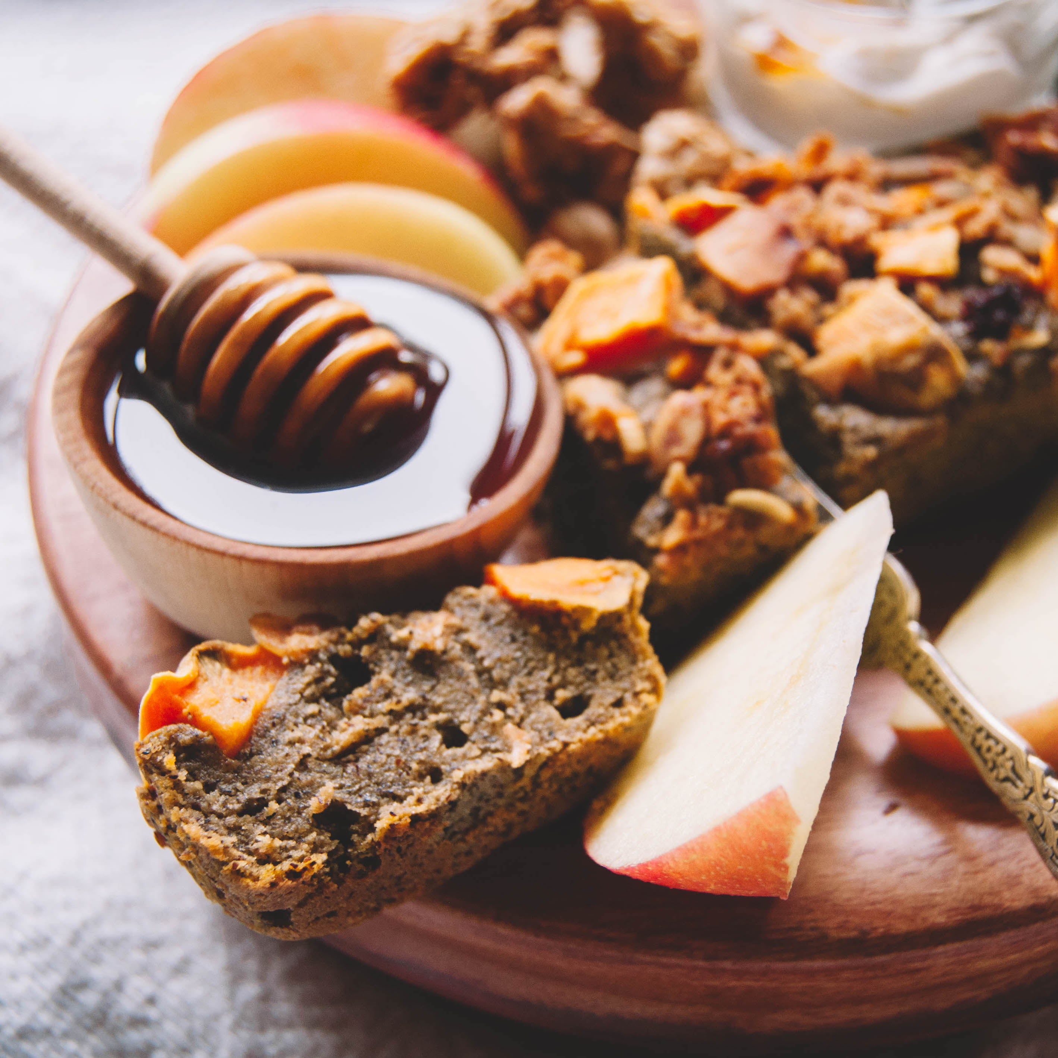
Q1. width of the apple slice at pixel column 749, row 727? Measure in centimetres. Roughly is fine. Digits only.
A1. 3

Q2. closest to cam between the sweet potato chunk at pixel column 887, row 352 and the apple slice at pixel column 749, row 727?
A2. apple slice

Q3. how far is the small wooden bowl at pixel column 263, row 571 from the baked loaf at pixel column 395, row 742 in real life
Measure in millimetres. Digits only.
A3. 34

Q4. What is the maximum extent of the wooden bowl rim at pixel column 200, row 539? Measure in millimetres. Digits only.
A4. 80

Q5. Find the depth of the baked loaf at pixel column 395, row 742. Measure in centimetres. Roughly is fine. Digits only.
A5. 23

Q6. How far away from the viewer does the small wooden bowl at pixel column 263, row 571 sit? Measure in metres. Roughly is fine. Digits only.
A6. 0.24

